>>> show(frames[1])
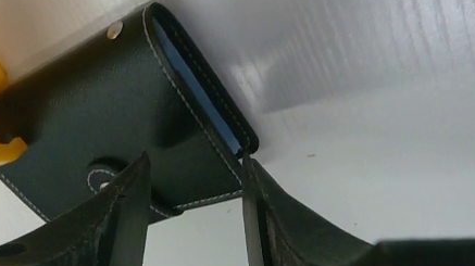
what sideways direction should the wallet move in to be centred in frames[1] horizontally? right
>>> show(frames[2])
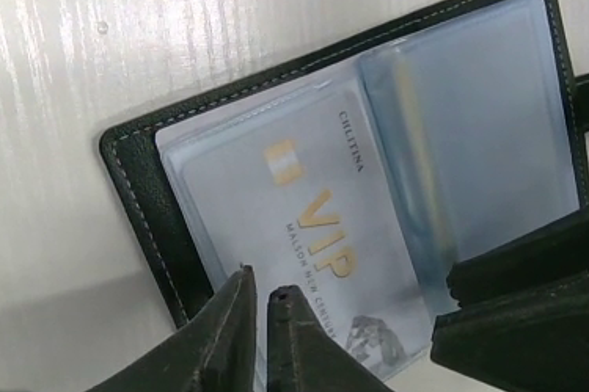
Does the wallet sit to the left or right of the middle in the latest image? right
